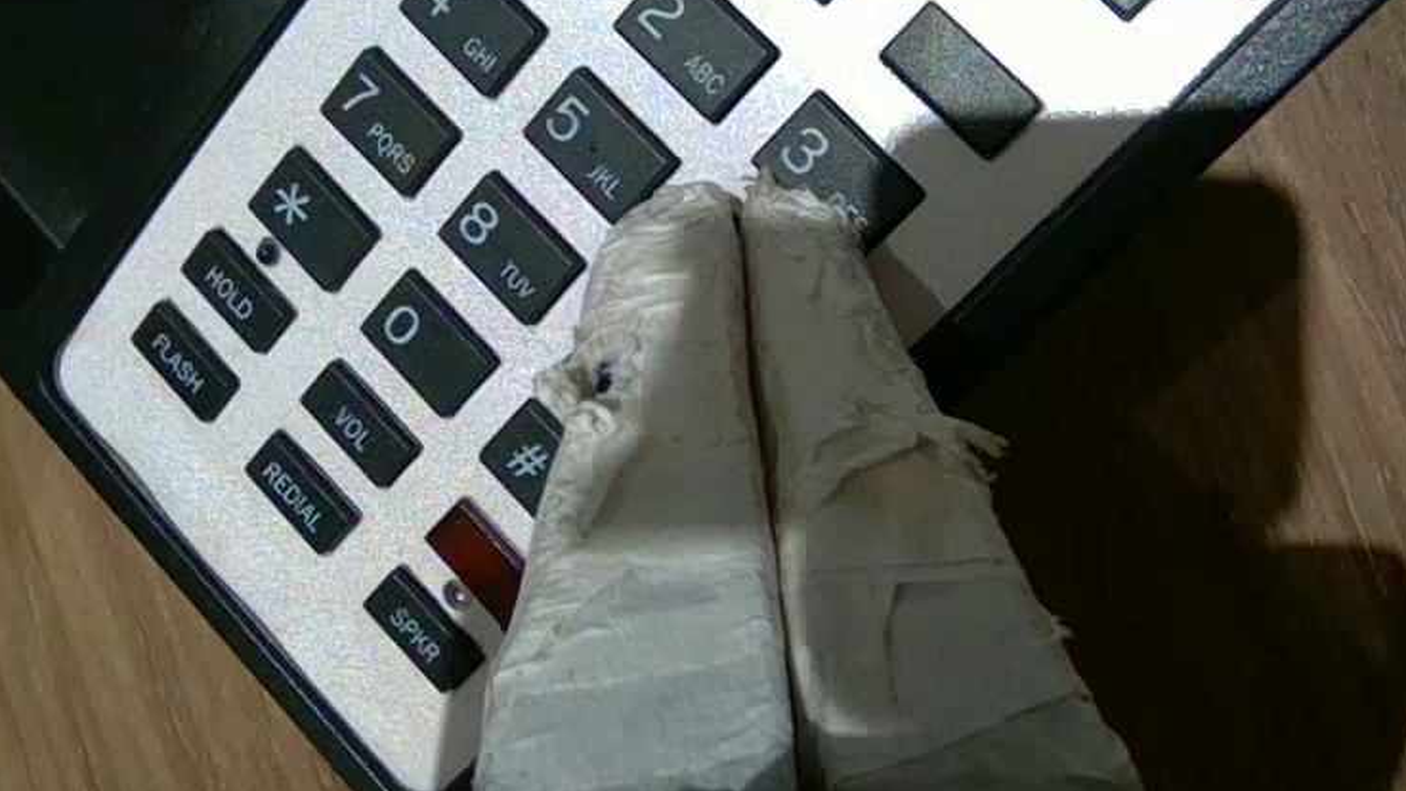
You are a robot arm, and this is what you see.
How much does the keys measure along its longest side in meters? 0.015 meters
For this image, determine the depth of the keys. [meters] 0.134 meters
